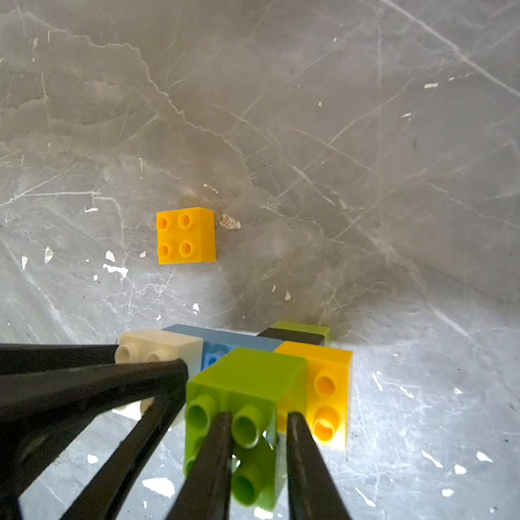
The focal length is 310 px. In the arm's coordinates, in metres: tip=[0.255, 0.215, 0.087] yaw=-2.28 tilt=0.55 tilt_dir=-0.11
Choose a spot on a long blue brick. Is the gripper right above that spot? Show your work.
Long blue brick: at (221, 341)
Spot straight below the gripper: (258, 427)
Offset right in the picture ≈ -0.028 m
Offset up in the picture ≈ 0.013 m
Picture right, in the arm's axes = (cos(yaw), sin(yaw)) = (cos(-2.28), sin(-2.28)) = (-0.651, -0.759)
Picture up, in the arm's axes = (-sin(yaw), cos(yaw)) = (0.759, -0.651)
Move = offset right × picture right + offset up × picture up = -0.028 × (-0.651, -0.759) + 0.013 × (0.759, -0.651) = (0.028, 0.013) m
New position = tip + move = (0.255, 0.215) + (0.028, 0.013) = (0.283, 0.228) m
Length of the move = √(0.028² + 0.013²) = 0.031 m
Lined up (within 0.02 m)? 0.031 ≥ 0.02, so no
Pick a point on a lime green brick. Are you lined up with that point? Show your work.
Lime green brick: at (307, 328)
Spot straight below the gripper: (258, 427)
Offset right in the picture ≈ 0.002 m
Offset up in the picture ≈ 0.011 m
Picture right, in the arm's axes = (cos(yaw), sin(yaw)) = (cos(-2.28), sin(-2.28)) = (-0.651, -0.759)
Picture up, in the arm's axes = (-sin(yaw), cos(yaw)) = (0.759, -0.651)
Move = offset right × picture right + offset up × picture up = 0.002 × (-0.651, -0.759) + 0.011 × (0.759, -0.651) = (0.007, -0.009) m
New position = tip + move = (0.255, 0.215) + (0.007, -0.009) = (0.262, 0.206) m
Length of the move = √(0.007² + (-0.009)²) = 0.011 m
Lined up (within 0.02 m)? 0.011 < 0.02, so yes
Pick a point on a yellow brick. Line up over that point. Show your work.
Yellow brick: at (187, 243)
Spot straight below the gripper: (258, 427)
Offset right in the picture ≈ -0.065 m
Offset up in the picture ≈ 0.052 m
Picture right, in the arm's axes = (cos(yaw), sin(yaw)) = (cos(-2.28), sin(-2.28)) = (-0.651, -0.759)
Picture up, in the arm's axes = (-sin(yaw), cos(yaw)) = (0.759, -0.651)
Move = offset right × picture right + offset up × picture up = -0.065 × (-0.651, -0.759) + 0.052 × (0.759, -0.651) = (0.082, 0.015) m
New position = tip + move = (0.255, 0.215) + (0.082, 0.015) = (0.337, 0.230) m
Length of the move = √(0.082² + 0.015²) = 0.083 m
Already lined up (within 0.02 m)? 0.083 ≥ 0.02, so no
